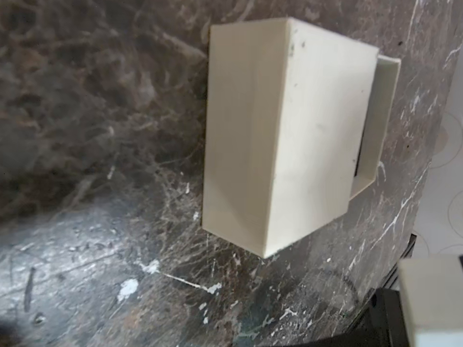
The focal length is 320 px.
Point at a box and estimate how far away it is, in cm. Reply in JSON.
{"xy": [300, 89], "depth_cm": 11.1}
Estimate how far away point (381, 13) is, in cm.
23.9
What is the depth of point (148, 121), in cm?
11.2
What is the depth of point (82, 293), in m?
0.110
